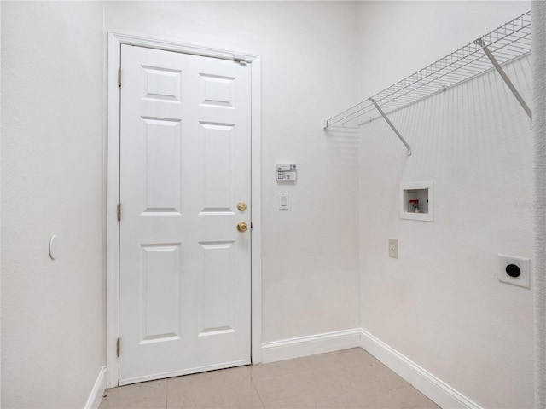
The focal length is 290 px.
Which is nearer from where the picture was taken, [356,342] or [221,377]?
[221,377]

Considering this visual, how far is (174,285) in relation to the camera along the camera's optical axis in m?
1.78

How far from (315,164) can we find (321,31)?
980 millimetres

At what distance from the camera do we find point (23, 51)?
81 centimetres

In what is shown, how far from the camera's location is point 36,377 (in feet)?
2.81

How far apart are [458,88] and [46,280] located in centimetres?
191

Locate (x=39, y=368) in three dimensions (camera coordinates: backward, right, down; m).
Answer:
(-0.88, -0.71, 0.50)

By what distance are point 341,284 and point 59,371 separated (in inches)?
66.4

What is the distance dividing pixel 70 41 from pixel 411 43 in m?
1.76

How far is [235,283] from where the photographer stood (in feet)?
6.22

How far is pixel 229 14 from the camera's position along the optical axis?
75.2 inches

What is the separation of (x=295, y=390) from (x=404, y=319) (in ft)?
2.54

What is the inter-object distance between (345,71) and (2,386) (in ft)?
7.83

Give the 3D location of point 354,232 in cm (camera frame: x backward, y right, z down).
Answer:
(-218, 61, 21)

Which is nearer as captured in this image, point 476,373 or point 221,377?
point 476,373

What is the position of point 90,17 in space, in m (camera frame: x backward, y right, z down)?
(-1.43, -0.90, -0.92)

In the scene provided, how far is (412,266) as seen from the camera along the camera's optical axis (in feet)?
5.58

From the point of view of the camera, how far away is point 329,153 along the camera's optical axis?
2127 millimetres

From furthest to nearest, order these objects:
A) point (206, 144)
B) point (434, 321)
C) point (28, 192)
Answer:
point (206, 144)
point (434, 321)
point (28, 192)

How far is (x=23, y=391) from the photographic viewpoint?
0.78 m

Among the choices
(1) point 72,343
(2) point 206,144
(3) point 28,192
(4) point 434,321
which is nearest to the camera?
(3) point 28,192

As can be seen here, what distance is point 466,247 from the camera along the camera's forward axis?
1.39 m

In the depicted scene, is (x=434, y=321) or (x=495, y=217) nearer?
(x=495, y=217)
